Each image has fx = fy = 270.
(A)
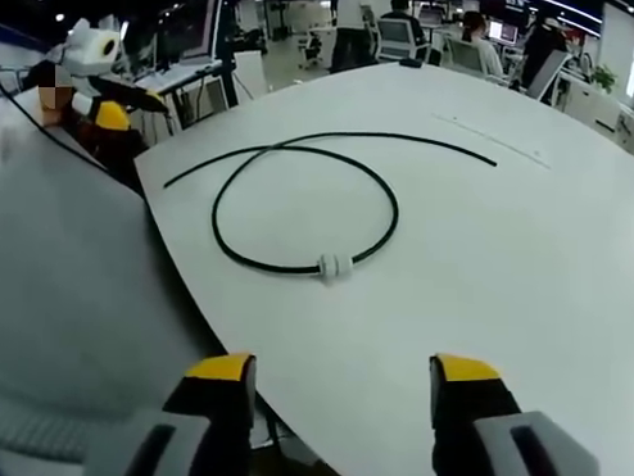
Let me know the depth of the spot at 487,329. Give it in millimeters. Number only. 198
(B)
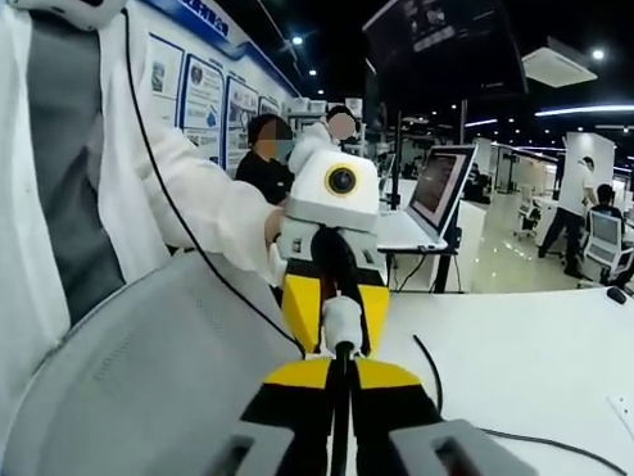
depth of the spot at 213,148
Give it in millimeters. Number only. 2092
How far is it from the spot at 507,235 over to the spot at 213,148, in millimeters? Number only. 4198
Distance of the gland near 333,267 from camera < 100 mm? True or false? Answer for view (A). False.
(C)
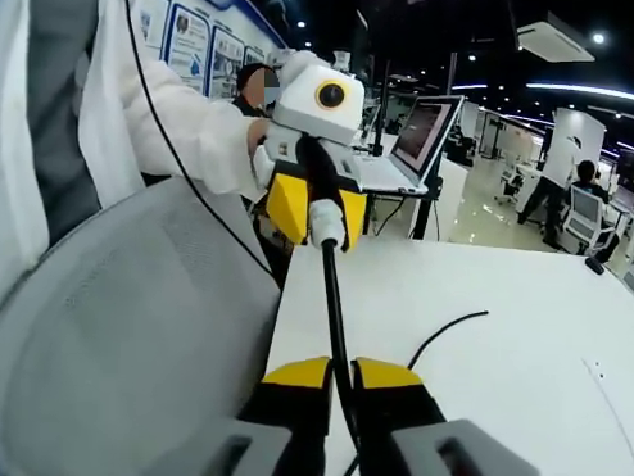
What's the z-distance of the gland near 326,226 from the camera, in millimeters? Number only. 153
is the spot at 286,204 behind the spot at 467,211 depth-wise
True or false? False.
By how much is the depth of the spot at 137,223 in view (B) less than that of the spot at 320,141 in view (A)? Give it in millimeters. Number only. 212
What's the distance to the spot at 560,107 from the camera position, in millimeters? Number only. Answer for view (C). 3057
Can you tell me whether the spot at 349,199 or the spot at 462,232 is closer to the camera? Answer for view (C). spot at 349,199
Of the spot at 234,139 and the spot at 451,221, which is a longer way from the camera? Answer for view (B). spot at 234,139
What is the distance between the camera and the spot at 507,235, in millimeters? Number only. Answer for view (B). 3509
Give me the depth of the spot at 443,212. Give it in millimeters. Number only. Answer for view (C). 1955
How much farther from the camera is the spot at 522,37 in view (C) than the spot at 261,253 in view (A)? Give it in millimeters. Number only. 1411
